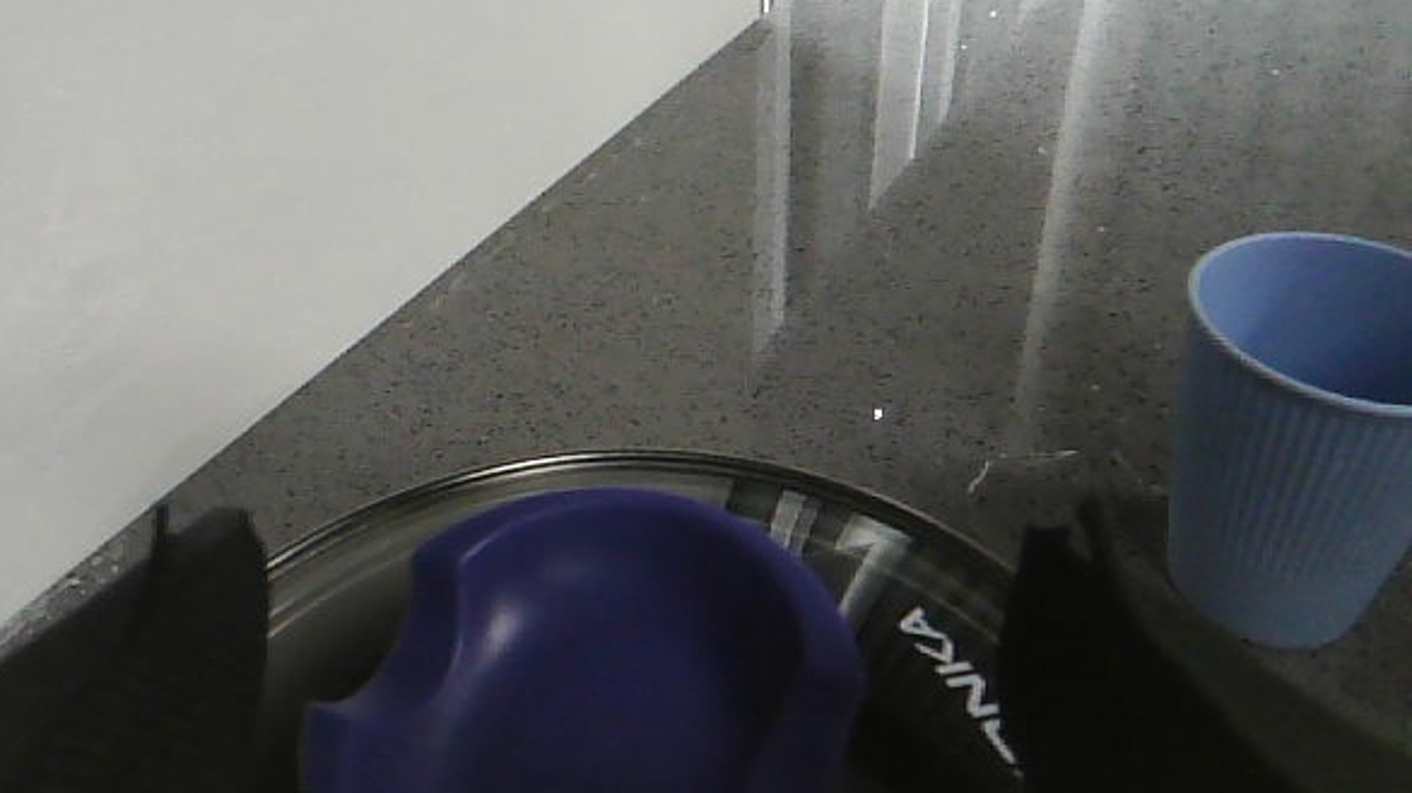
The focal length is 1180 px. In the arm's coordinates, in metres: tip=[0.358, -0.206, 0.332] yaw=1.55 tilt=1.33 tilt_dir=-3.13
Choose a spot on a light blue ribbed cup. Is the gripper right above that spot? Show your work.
Light blue ribbed cup: at (1292, 478)
Where the gripper would land: (652, 759)
Error right in the image ~ 0.163 m
Error up in the image ~ 0.150 m
Image right, in the arm's axes = (cos(yaw), sin(yaw)) = (cos(1.55), sin(1.55)) = (0.021, 1.000)
Image up, in the arm's axes = (-sin(yaw), cos(yaw)) = (-1.000, 0.021)
Move = error right * image right + error up * image up = 0.163 * (0.021, 1.000) + 0.150 * (-1.000, 0.021) = (-0.147, 0.166) m
New position = tip + move = (0.358, -0.206) + (-0.147, 0.166) = (0.211, -0.040) m
Length of the move = sqrt((-0.147)**2 + 0.166**2) = 0.222 m
Lined up (within 0.02 m)? 0.222 >= 0.02, so no
